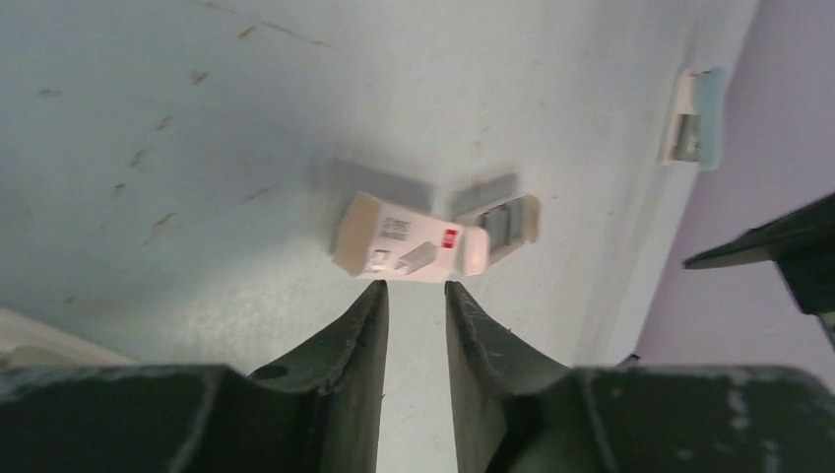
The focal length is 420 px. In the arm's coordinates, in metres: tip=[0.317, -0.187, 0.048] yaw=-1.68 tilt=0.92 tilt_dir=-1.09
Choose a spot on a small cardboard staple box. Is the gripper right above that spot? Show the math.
Small cardboard staple box: at (398, 243)
Spot straight below the gripper: (383, 273)
Gap right in the image ~ 0.008 m
Gap up in the image ~ 0.010 m
Image right, in the arm's axes = (cos(yaw), sin(yaw)) = (cos(-1.68), sin(-1.68)) = (-0.109, -0.994)
Image up, in the arm's axes = (-sin(yaw), cos(yaw)) = (0.994, -0.109)
Move = gap right * image right + gap up * image up = 0.008 * (-0.109, -0.994) + 0.010 * (0.994, -0.109) = (0.009, -0.009) m
Target = tip + move = (0.317, -0.187) + (0.009, -0.009) = (0.326, -0.196) m
Distance to move = sqrt(0.009**2 + (-0.009)**2) = 0.013 m
Lined up (within 0.02 m)? 0.013 < 0.02, so yes
